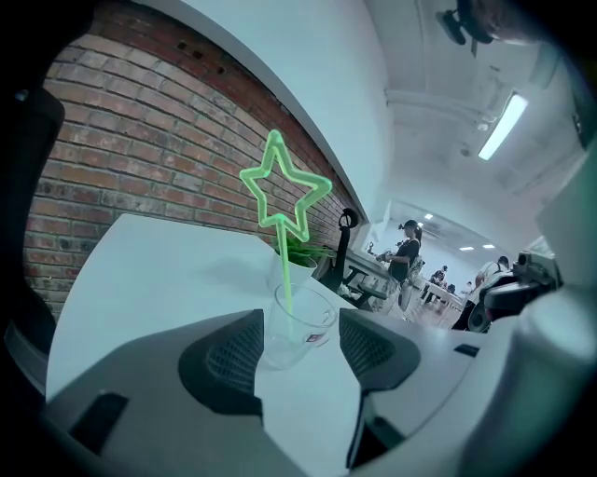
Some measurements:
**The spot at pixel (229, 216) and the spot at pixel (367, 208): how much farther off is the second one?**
Close to 1408 mm.

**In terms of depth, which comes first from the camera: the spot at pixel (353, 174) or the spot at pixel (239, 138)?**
Going with the spot at pixel (239, 138).

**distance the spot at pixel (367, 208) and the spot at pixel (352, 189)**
820 mm

